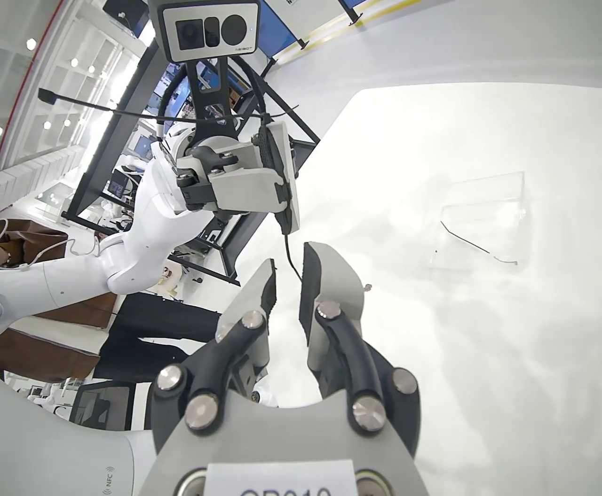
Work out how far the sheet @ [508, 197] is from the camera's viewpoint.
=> 24.4 centimeters
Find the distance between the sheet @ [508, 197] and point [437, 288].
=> 13.2 centimeters
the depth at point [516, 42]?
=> 83.7 centimeters
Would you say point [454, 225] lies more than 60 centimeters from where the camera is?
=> no
